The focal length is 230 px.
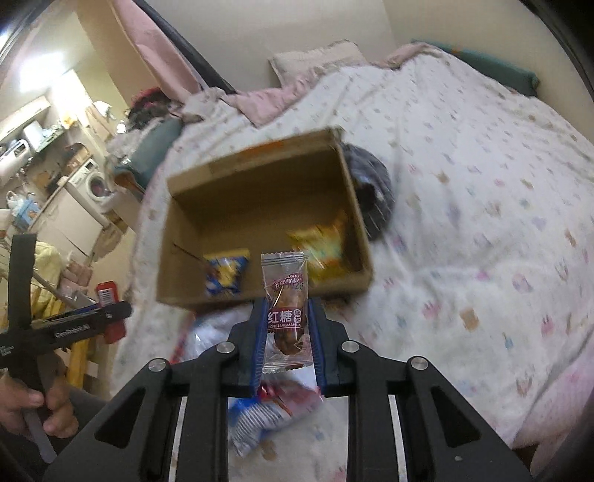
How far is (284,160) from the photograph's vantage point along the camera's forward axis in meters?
0.302

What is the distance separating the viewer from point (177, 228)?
0.345m

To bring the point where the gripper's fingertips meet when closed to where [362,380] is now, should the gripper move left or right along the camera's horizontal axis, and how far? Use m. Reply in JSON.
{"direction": "right", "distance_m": 0.022}

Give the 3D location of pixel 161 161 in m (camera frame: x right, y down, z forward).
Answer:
(-0.392, -0.265, 0.599)

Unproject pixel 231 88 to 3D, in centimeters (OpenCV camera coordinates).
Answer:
(-32.1, -89.7, 103.7)

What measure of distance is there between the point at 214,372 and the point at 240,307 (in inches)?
7.84

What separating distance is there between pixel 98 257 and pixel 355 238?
8.430ft

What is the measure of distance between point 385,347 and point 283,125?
66.5 centimetres

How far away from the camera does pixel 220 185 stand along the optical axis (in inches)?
13.17

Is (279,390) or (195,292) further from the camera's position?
(195,292)

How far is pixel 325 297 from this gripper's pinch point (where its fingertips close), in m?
0.158

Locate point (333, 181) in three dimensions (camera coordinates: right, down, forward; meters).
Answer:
(0.072, -0.103, 0.348)

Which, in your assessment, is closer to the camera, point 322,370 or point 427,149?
point 322,370

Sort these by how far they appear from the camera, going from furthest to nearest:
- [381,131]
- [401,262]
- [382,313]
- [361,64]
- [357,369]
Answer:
[361,64]
[381,131]
[401,262]
[382,313]
[357,369]

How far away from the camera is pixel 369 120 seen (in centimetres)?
51.3

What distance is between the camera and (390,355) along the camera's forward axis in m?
0.215

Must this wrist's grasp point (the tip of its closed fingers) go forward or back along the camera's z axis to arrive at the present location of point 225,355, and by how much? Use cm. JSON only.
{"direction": "back", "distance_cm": 5.7}

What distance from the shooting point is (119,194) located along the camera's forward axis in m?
0.733

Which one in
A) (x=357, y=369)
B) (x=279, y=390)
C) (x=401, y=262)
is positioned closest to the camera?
(x=357, y=369)

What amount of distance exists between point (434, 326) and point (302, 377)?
0.525ft

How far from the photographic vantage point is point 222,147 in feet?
2.093

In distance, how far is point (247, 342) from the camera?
0.271 ft

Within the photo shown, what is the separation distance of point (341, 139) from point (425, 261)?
0.671 feet

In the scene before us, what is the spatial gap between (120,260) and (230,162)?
1695 mm

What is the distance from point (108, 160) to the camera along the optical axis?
70.2cm

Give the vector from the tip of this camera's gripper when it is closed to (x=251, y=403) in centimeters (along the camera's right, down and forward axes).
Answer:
(-3.9, 12.5, 6.5)

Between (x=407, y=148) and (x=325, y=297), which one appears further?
(x=407, y=148)
